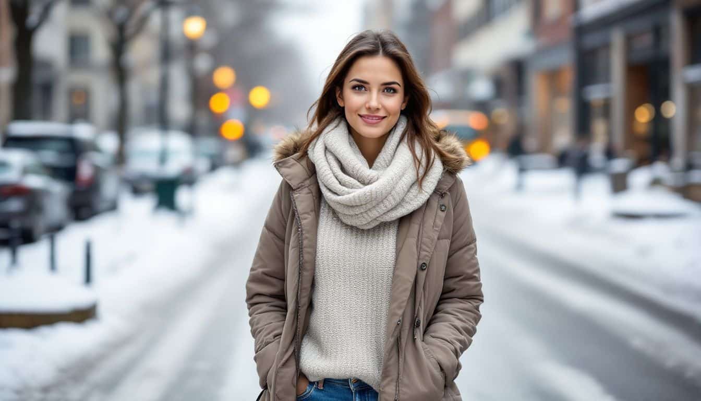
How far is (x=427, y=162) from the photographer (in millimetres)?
2908

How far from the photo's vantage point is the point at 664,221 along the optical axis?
17.2 metres

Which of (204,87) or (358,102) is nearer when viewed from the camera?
(358,102)

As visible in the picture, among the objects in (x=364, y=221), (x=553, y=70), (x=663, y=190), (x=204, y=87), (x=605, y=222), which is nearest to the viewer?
(x=364, y=221)

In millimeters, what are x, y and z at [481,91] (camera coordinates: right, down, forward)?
(8030, -6689, 53969)

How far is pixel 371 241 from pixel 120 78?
1176 inches

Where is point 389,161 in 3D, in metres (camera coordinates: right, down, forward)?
(0.13, -0.13, 2.95)

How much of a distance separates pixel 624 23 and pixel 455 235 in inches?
1135

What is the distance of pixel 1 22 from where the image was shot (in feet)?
131

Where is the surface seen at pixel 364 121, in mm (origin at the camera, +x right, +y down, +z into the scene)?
(46, -262, 2945)

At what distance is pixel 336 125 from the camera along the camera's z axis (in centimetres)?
306

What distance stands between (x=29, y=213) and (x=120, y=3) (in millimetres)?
18602

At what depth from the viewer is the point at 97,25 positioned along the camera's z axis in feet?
194

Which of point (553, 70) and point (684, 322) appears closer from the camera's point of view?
point (684, 322)

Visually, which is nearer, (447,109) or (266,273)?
(266,273)

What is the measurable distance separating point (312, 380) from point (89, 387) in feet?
13.5

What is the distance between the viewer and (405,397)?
2729 mm

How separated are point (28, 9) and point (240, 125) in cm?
855

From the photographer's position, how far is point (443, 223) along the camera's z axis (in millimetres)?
2881

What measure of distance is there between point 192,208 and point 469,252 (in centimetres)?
1889

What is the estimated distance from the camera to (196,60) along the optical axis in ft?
139

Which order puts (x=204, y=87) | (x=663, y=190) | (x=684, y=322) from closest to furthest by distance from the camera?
1. (x=684, y=322)
2. (x=663, y=190)
3. (x=204, y=87)

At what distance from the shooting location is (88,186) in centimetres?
1850
